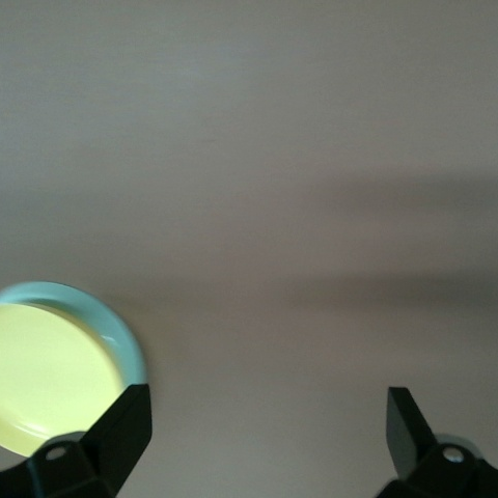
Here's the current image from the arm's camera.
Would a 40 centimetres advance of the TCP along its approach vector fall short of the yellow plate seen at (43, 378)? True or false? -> False.
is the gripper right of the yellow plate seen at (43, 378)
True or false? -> True.
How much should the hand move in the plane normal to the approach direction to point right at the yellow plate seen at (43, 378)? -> Left: 24.8 centimetres; down: 9.7 centimetres.
